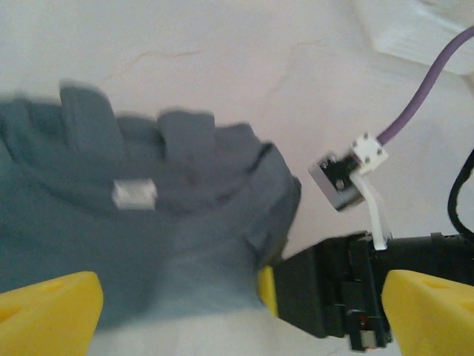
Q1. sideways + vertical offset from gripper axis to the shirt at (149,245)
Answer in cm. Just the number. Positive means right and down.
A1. (-7.3, 7.8)

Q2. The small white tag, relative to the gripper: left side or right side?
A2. left

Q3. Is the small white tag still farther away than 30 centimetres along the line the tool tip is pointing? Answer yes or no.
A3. no

